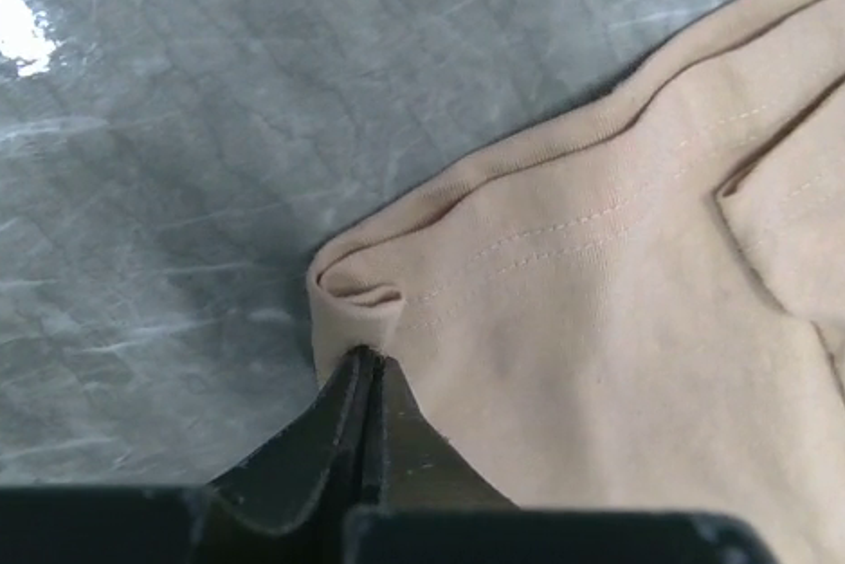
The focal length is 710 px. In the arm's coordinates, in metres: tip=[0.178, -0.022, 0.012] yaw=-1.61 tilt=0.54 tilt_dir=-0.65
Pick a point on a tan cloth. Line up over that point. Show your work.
Tan cloth: at (696, 294)
Going straight down, the gripper lands at: (368, 357)
Offset right in the image: about 0.082 m
Offset up in the image: about 0.005 m
Image right, in the arm's axes = (cos(yaw), sin(yaw)) = (cos(-1.61), sin(-1.61)) = (-0.039, -0.999)
Image up, in the arm's axes = (-sin(yaw), cos(yaw)) = (0.999, -0.039)
Move = offset right * image right + offset up * image up = 0.082 * (-0.039, -0.999) + 0.005 * (0.999, -0.039) = (0.002, -0.082) m
Target = tip + move = (0.178, -0.022) + (0.002, -0.082) = (0.180, -0.104) m
Distance to move = sqrt(0.002^2 + (-0.082)^2) = 0.082 m
Lined up before moving (within 0.02 m)? 0.082 >= 0.02, so no
